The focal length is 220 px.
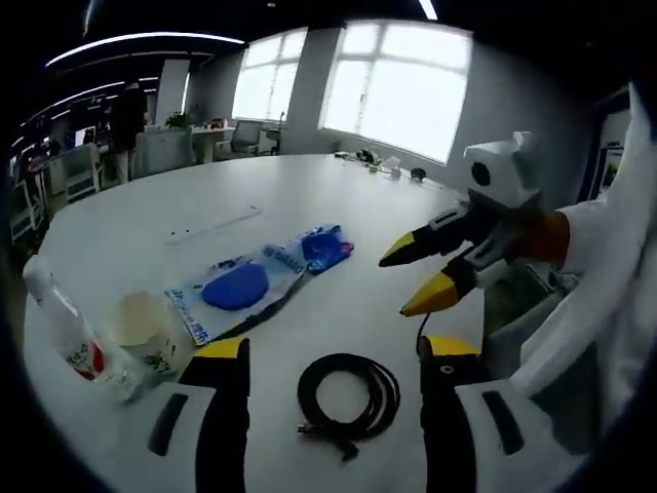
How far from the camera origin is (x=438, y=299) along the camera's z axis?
15.6 centimetres

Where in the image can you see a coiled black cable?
[349,393]

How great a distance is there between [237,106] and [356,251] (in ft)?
14.686

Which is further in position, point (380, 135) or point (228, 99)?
point (228, 99)

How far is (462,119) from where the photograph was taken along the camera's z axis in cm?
166.7

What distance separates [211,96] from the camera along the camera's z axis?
11.774 ft

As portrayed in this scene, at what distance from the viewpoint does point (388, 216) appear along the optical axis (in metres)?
0.684

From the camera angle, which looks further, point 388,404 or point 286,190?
point 286,190

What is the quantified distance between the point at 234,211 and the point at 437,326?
0.522m

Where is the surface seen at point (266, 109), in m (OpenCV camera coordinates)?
(-1.181, -2.312, 3.036)

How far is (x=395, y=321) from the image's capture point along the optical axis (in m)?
0.312

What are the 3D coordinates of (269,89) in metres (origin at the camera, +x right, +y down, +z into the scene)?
(-1.124, -2.635, 2.864)

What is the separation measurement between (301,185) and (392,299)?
56.9 centimetres

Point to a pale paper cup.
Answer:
(144, 327)

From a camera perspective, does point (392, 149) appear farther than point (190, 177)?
Yes

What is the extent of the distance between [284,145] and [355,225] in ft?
9.725

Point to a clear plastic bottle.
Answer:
[64,334]

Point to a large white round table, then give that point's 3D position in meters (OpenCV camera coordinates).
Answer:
(153,221), at (-0.443, -0.057, 0.385)

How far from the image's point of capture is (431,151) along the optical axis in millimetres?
2061

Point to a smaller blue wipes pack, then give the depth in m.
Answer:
(326,247), 0.434 m

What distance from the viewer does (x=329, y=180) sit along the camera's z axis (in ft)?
3.000

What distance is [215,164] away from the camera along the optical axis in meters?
0.860
